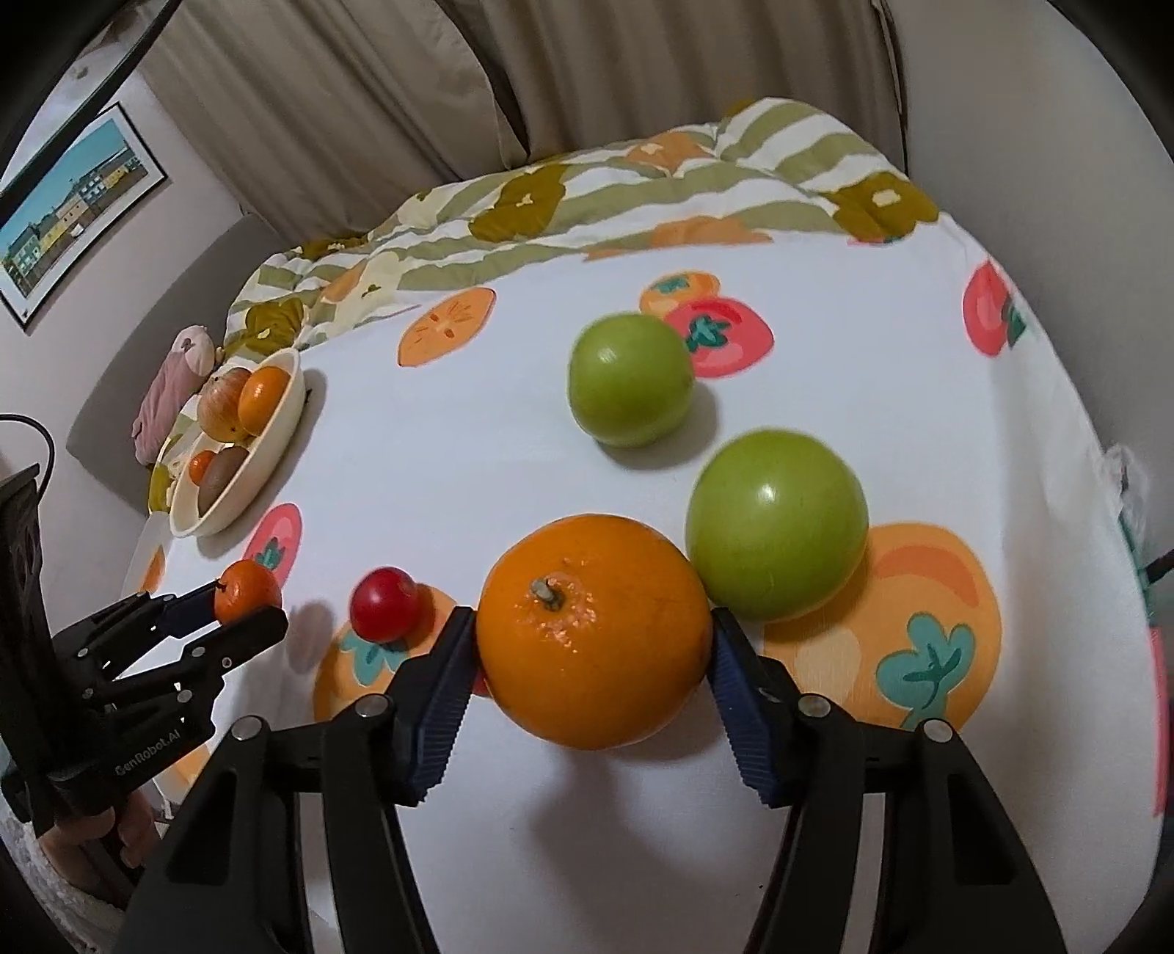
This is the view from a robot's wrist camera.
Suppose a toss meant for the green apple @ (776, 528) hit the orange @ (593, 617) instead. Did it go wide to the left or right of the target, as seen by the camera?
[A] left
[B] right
A
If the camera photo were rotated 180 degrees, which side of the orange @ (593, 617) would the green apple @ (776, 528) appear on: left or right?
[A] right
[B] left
B
